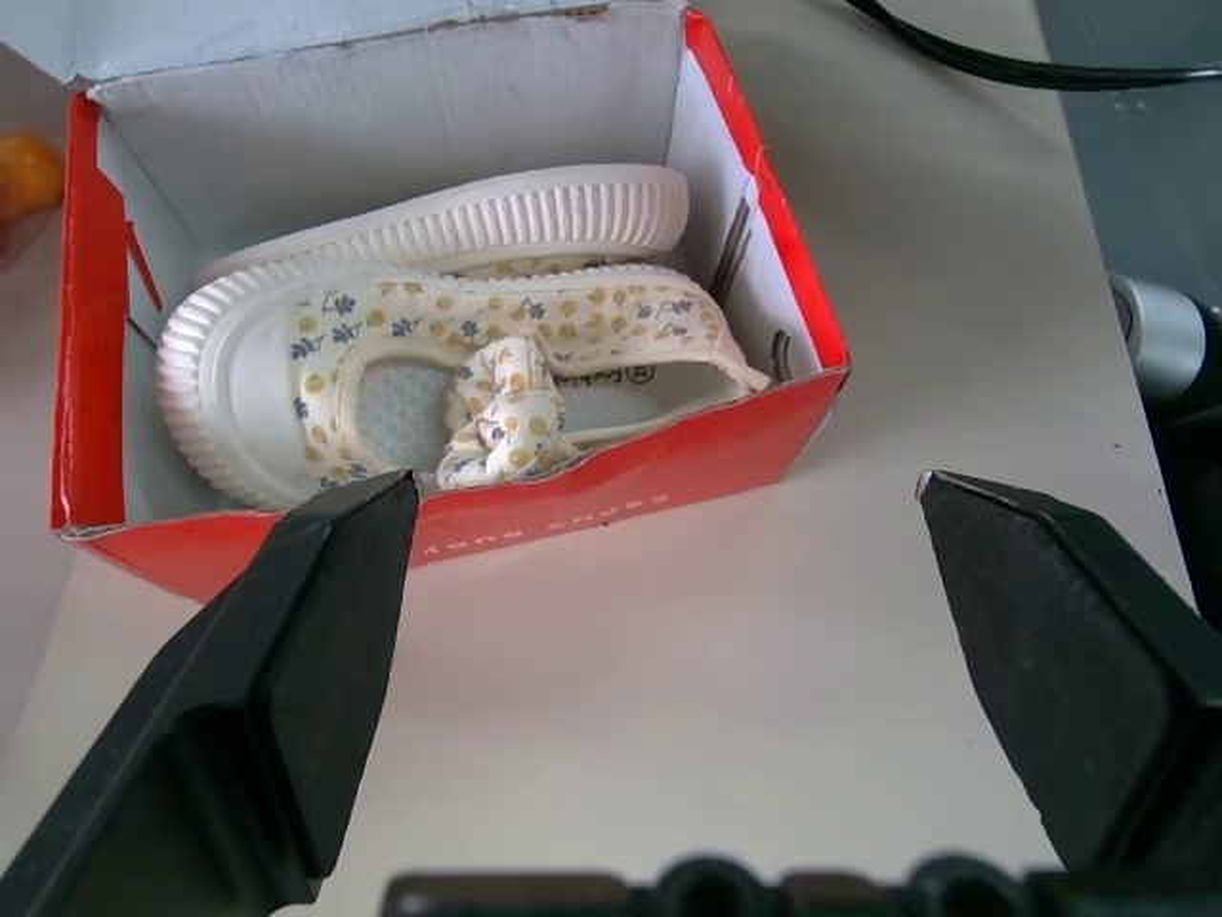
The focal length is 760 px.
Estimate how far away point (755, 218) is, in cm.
21.7
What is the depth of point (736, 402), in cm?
17.9
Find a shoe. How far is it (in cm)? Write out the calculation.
Location: (302, 381)
Edges: (161, 398), (730, 335)
Span in the image = √((730 - 161)² + (398 - 335)²) = 572 px
True span ≈ 15.6 cm
Depth = focal length × true span / span in the image = 760 × 15.6 / 572 = 20.7 cm
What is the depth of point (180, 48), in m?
0.208
